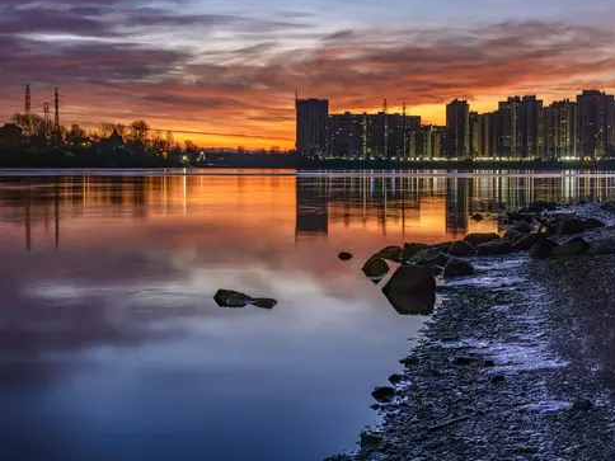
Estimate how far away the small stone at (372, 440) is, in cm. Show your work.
Edges: (359, 439), (382, 439)
True size ≈ 28.8 cm
Apparent size = 382 − 359 = 23 px
Focal length ≈ 730 px
Depth = focal length × true size / apparent size = 730 × 28.8 / 23 = 914.1 cm
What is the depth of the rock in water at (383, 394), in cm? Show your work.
Edges: (370, 394), (395, 392)
True size ≈ 37.0 cm
Apparent size = √((395 − 370)² + (394 − 392)²) = 25 px
Depth = focal length × true size / apparent size = 730 × 37.0 / 25 = 1080.4 cm
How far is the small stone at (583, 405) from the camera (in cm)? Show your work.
Edges: (571, 405), (593, 405)
True size ≈ 27.3 cm
Apparent size = 593 − 571 = 22 px
Depth = focal length × true size / apparent size = 730 × 27.3 / 22 = 905.9 cm
